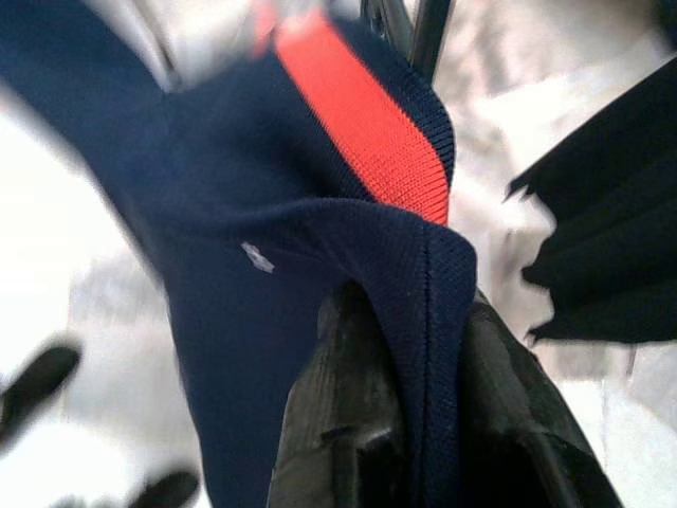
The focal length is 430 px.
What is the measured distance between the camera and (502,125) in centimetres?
94.3

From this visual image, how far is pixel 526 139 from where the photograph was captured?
94.4 cm

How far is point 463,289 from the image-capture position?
2.59 inches

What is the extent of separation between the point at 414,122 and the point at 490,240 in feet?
2.742

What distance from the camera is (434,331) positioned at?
6.2cm

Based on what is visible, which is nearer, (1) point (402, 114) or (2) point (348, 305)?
(2) point (348, 305)

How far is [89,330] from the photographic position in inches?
27.67

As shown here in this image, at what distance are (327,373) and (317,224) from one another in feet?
0.097

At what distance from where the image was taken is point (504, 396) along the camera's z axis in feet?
0.188

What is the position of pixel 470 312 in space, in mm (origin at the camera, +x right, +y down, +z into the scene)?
(21, 10, 67)

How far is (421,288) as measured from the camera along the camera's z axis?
0.206 feet

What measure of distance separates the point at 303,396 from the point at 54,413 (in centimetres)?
78.1

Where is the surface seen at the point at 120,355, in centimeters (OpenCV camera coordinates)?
(-35.8, 17.6, 69.6)

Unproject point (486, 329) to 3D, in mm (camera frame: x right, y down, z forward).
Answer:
(23, 12, 64)

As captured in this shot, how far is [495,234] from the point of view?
0.877 m

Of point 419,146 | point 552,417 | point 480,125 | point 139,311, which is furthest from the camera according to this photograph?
point 480,125

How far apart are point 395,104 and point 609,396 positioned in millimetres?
970

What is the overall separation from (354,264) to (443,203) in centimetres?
2.4

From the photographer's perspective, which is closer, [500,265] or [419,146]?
[419,146]

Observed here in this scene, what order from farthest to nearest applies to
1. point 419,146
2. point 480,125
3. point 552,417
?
point 480,125
point 419,146
point 552,417

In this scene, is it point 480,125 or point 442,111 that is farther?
point 480,125

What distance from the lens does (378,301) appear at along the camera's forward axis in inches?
2.65

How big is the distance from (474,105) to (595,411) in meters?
0.679
